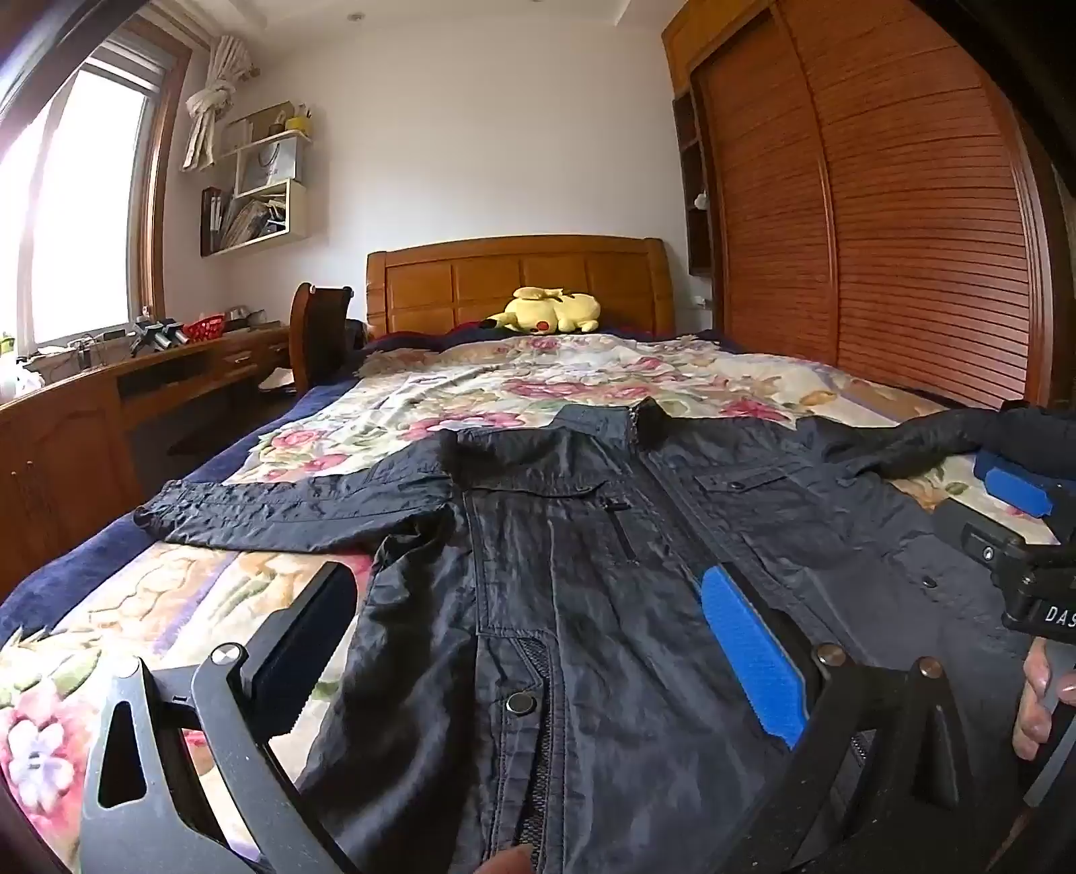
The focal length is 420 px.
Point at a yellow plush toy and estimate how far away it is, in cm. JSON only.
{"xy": [536, 310], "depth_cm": 154.2}
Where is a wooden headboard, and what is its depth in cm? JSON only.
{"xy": [428, 290], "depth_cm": 167.7}
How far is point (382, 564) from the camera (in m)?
0.295
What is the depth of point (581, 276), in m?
1.725
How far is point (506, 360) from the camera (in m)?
1.325
